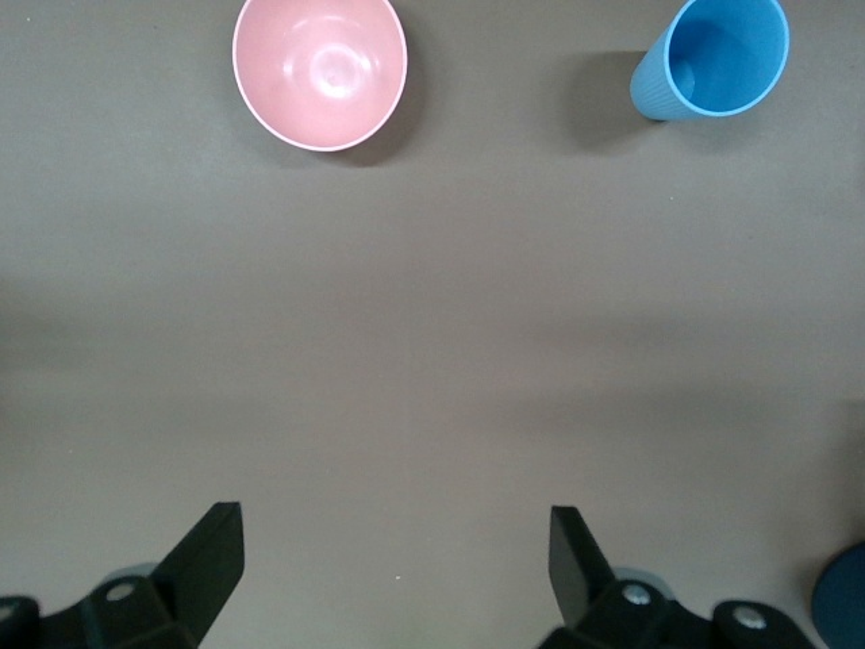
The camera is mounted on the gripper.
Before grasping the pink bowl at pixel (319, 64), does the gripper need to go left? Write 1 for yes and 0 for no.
1
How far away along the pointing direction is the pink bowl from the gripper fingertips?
roughly 12.1 inches
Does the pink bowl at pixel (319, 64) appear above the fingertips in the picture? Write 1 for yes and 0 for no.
1
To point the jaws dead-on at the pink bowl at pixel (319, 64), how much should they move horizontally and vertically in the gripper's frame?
left by 3.3 inches, then up by 9.8 inches
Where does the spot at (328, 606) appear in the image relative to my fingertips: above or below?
below
